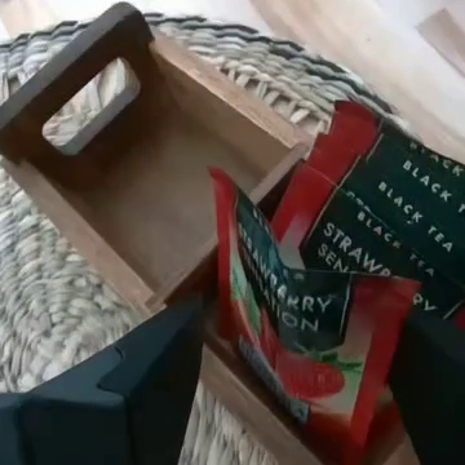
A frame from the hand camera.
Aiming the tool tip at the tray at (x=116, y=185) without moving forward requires 70mm left and 11mm up.
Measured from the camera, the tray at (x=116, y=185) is 187mm away.
